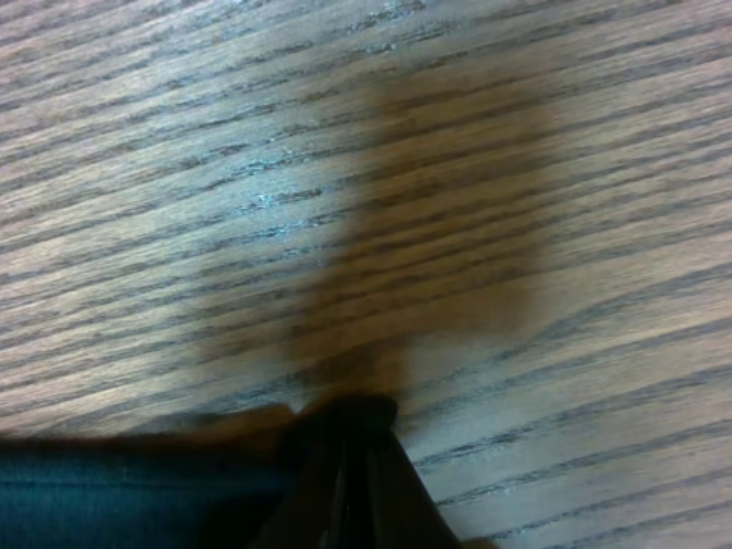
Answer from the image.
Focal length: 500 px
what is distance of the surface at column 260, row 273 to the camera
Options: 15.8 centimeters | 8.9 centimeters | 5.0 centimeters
8.9 centimeters

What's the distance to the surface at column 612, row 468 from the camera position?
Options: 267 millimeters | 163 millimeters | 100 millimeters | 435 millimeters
100 millimeters

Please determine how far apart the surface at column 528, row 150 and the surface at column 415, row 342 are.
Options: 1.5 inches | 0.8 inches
1.5 inches

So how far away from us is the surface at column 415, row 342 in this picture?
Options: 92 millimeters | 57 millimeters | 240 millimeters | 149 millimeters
92 millimeters

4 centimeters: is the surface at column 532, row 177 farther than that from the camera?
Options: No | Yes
Yes

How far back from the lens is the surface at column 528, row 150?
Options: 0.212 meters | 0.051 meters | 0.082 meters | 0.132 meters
0.082 meters

